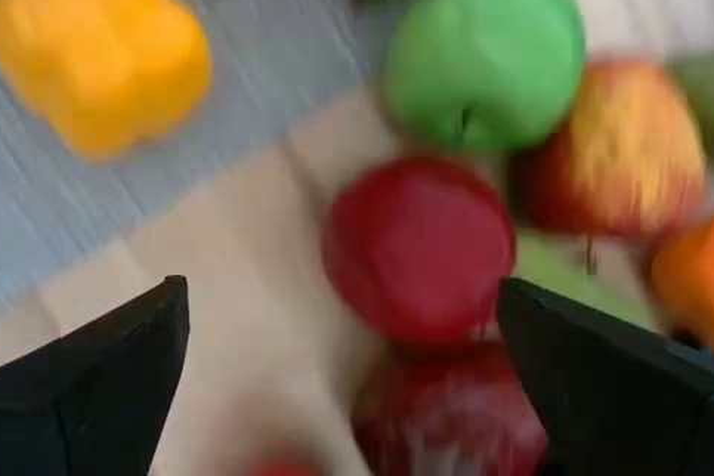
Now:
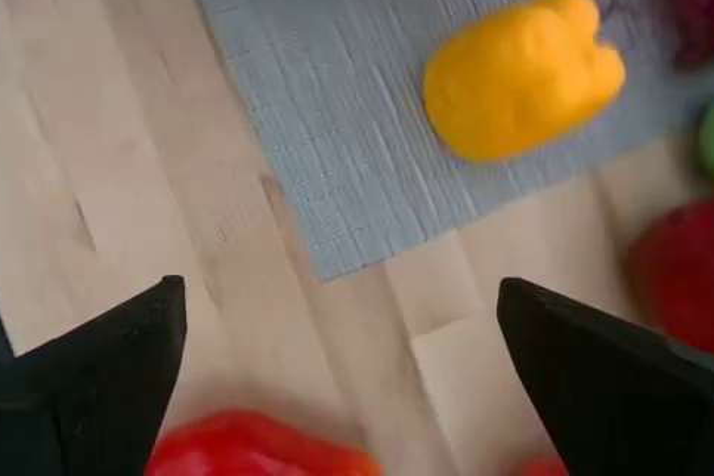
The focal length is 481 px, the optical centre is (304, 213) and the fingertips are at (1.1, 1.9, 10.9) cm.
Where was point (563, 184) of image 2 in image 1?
[244, 161]
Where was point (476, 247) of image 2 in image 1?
[151, 254]
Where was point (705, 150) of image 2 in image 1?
[389, 99]
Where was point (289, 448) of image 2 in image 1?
out of view
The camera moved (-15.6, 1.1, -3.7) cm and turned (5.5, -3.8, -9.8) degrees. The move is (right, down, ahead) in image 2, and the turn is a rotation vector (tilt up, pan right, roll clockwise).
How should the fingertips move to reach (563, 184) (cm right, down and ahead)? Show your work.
Same point in image 1: (244, 161)
Lens distortion: small
With the camera's turn undone = (244, 161) rotated by (-5.5, 3.8, 9.8) degrees = (282, 201)
Disparity in x = 282 - 563 = -281 px
Pixels from centre = 282 - 304 = -22 px
Depth = (focal length * move right - pixels from centre * move ahead) / disparity = (481 * (-15.6) - (-22) * (-3.7)) / (-281) = (-7503.6 - 81.4) / (-281) = -7585 / (-281) = 27.0 cm
Right of the camera ≈ 14.7 cm
Down from the camera ≈ -1.7 cm
From the fingertips = (right, down, depth) - fingertips = (14.7, -1.7, 27.0) - (1.1, 1.9, 10.9) = (13.6, -3.6, 16.1) cm
Between the fingers? no
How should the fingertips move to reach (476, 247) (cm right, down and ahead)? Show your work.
Same point in image 1: (151, 254)
Lens distortion: small
With the camera's turn undone = (151, 254) rotated by (-5.5, 3.8, 9.8) degrees = (175, 276)
Disparity in x = 175 - 476 = -301 px
Pixels from centre = 175 - 304 = -129 px
Depth = (focal length * move right - pixels from centre * move ahead) / disparity = (481 * (-15.6) - (-129) * (-3.7)) / (-301) = (-7503.6 - 477.3) / (-301) = -7980.9 / (-301) = 26.5 cm
Right of the camera = (x - centre x) * depth / focal length = (476 - 304) * 26.5 / 481 = 9.5 cm
Down from the camera = (y - centre y) * depth / focal length = (247 - 213) * 26.5 / 481 = 1.9 cm
From the fingertips = (right, down, depth) - fingertips = (9.5, 1.9, 26.5) - (1.1, 1.9, 10.9) = (8.4, 0.0, 15.6) cm
Between the fingers? no
